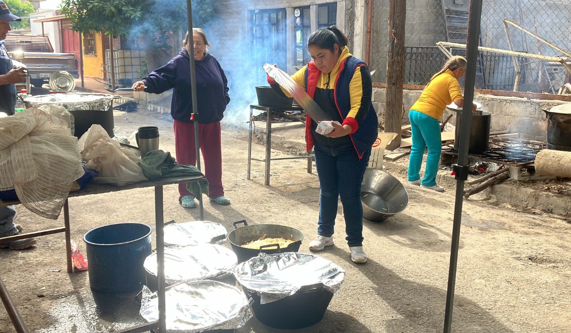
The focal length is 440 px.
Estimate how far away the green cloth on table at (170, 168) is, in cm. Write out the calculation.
Opposite edges: (138, 162), (208, 190)
Actual span ≈ 40.8 cm
Span in pixels = sqrt((208 - 138)^2 + (190 - 162)^2) = 75 px
Depth = focal length * actual span / span in pixels = 440 * 40.8 / 75 = 239.4 cm
